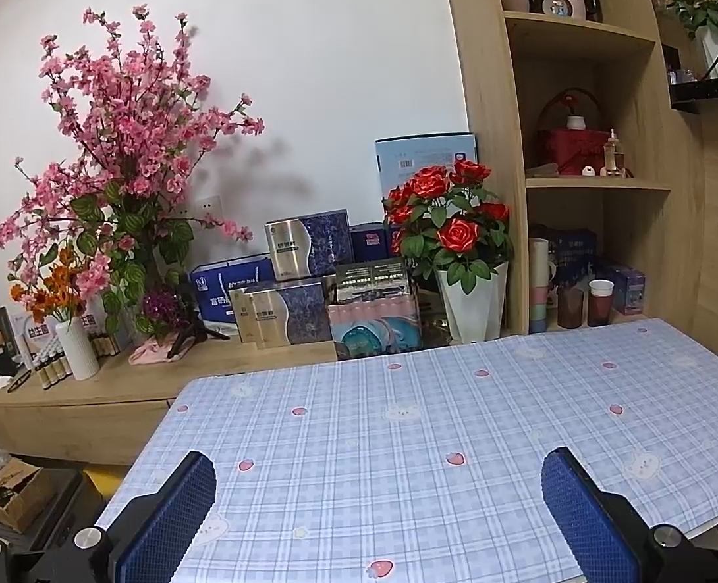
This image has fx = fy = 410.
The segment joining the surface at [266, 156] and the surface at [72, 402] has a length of 945 mm.
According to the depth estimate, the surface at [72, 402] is 965 mm from the camera.
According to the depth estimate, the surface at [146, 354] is 1133 mm from the camera.
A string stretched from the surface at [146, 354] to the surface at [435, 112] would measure 1134 mm.
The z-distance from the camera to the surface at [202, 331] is 1217 mm.
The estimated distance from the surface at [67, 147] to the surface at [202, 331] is 879 mm.
